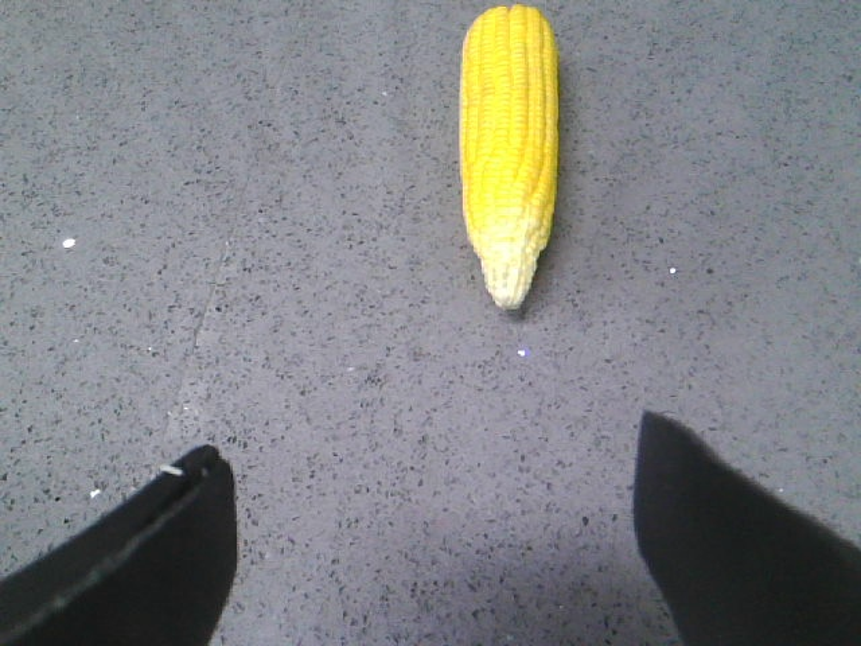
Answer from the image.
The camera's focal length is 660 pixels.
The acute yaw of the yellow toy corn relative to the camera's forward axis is 5°.
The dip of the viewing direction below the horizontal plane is 59°.
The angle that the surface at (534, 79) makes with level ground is 20°.
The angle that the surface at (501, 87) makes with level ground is 8°.
